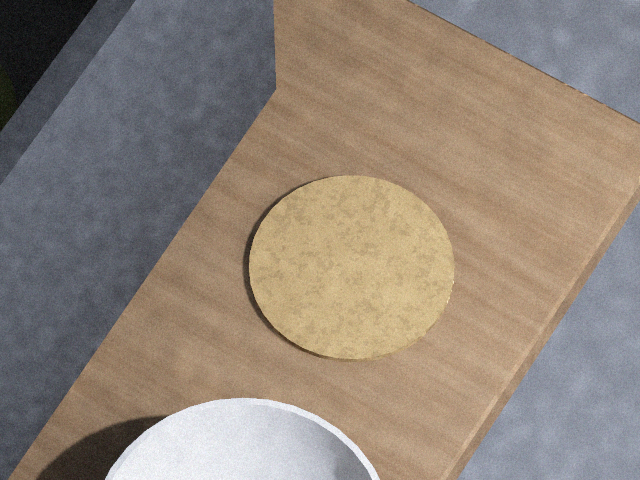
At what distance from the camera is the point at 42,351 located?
43.62 inches

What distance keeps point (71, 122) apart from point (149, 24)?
0.193 feet

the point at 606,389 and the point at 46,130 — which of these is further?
the point at 606,389

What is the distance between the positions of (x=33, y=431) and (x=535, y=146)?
28.4 centimetres

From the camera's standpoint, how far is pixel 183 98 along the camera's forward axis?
112.0 centimetres

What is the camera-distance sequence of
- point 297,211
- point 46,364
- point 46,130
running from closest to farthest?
1. point 46,130
2. point 46,364
3. point 297,211

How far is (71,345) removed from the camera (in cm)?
114.1

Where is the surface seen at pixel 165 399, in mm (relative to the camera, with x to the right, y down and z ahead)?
(-72, 75, 1167)

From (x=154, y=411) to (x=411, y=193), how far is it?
16.6 cm

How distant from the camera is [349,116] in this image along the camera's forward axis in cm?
123.7

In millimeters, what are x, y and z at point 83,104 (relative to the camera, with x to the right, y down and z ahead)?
(-96, -55, 1009)

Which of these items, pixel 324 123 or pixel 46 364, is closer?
pixel 46 364

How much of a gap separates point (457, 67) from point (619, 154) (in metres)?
0.093

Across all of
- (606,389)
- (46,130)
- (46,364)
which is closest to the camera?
(46,130)

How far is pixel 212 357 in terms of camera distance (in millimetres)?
1177

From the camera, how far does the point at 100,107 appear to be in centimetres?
102.9

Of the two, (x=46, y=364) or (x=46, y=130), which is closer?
(x=46, y=130)

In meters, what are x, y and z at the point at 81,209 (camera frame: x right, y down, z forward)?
(-0.102, -0.013, 1.067)

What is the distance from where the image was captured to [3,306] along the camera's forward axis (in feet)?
3.398

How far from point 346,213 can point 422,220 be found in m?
0.037

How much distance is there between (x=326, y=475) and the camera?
3.699 feet

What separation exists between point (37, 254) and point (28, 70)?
0.733ft

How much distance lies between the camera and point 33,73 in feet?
4.084
